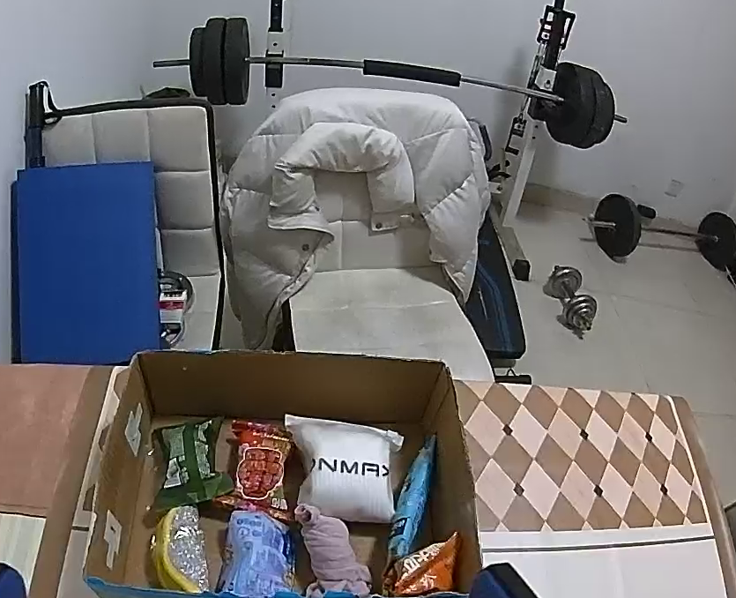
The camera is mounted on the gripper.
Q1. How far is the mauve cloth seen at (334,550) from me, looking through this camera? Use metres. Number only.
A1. 0.459

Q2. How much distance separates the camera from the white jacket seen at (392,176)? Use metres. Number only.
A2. 1.162

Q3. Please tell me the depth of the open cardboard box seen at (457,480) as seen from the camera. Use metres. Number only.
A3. 0.498

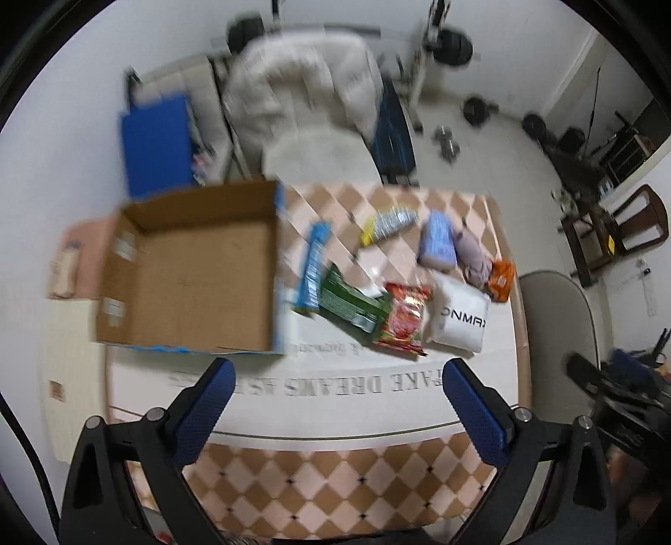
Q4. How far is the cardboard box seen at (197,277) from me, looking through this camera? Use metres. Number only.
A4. 0.413

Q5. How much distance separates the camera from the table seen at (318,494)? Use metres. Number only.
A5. 0.319

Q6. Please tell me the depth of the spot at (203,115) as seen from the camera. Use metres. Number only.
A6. 0.760

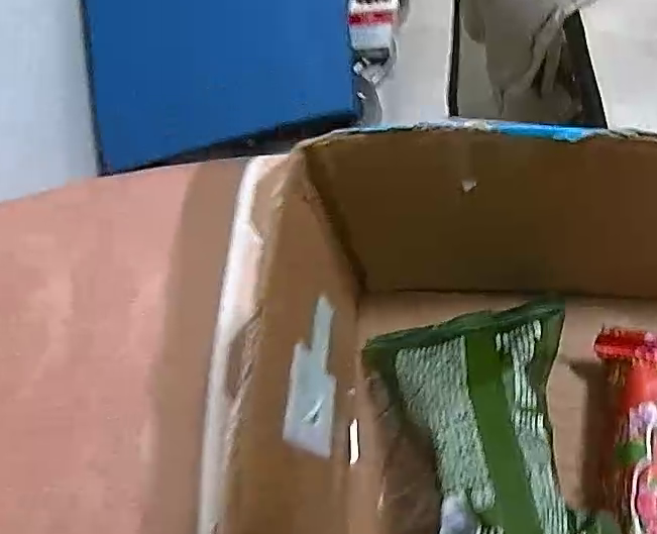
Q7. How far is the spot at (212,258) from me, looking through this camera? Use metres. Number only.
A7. 0.314

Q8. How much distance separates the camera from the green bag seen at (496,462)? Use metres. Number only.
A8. 0.185

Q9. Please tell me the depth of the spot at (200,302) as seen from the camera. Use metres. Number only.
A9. 0.305

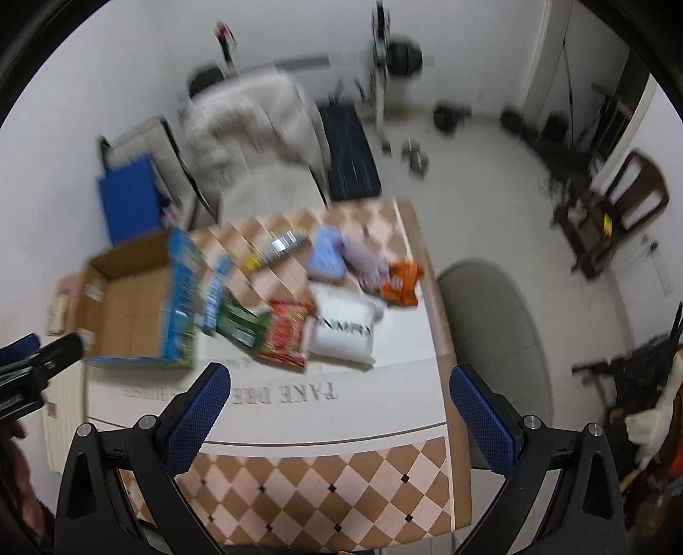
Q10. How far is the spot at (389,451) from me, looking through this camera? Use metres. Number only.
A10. 0.365

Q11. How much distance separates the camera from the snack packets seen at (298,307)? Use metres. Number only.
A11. 0.451

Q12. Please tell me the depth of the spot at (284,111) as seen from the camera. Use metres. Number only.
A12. 0.831

